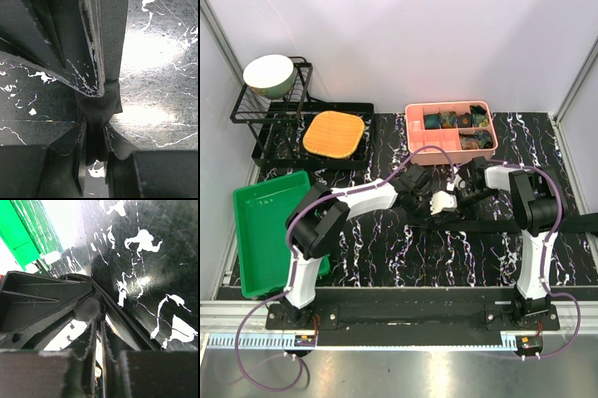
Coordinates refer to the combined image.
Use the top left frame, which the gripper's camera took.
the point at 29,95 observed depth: 6 inches
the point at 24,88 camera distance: 6 inches
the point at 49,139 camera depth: 6 inches
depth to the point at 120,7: 5 inches
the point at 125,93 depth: 6 inches
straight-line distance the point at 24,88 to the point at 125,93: 4 inches
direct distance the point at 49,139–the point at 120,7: 5 inches
